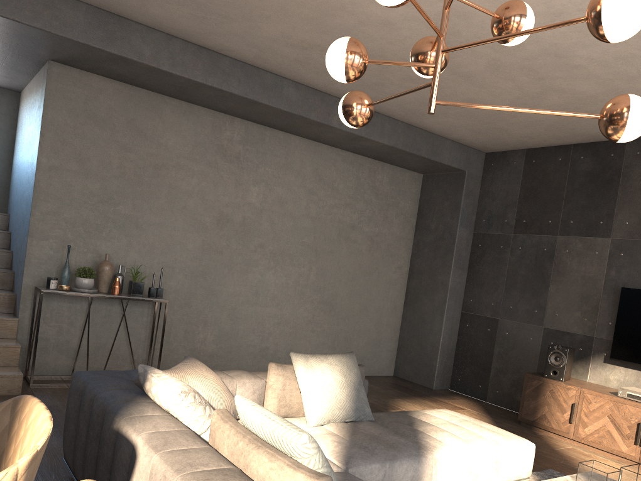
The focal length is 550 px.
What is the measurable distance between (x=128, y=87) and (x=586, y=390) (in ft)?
16.8

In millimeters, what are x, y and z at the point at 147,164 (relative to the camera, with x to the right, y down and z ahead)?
(-1656, -724, 5418)

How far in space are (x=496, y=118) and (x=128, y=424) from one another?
15.5 feet

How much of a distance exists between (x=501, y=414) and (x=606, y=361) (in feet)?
4.04

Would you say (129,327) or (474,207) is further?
(474,207)

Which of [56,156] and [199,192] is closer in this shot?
[56,156]

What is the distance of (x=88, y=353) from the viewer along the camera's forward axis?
203 inches

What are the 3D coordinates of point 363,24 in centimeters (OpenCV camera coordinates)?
(30, -150, 403)

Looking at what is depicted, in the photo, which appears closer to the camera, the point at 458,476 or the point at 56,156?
the point at 458,476

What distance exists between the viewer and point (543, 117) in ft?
17.9

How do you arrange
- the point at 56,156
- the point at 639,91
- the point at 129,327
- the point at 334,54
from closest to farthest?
the point at 334,54 → the point at 639,91 → the point at 56,156 → the point at 129,327

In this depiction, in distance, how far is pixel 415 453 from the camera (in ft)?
10.2

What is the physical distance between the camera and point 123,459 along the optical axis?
7.08 ft

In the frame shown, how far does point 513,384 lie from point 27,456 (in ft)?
19.3

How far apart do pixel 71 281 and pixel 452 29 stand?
3.81 meters

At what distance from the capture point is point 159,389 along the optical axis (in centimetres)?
248

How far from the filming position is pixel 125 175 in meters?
5.30

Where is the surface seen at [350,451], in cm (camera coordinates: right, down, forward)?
(16, 115, 296)

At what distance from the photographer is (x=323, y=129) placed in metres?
5.91

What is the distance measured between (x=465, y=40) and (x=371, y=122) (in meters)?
2.05

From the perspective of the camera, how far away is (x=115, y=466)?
2.20m

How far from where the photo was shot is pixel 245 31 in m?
4.46

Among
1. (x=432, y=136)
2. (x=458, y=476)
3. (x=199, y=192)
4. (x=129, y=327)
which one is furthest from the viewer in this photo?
(x=432, y=136)
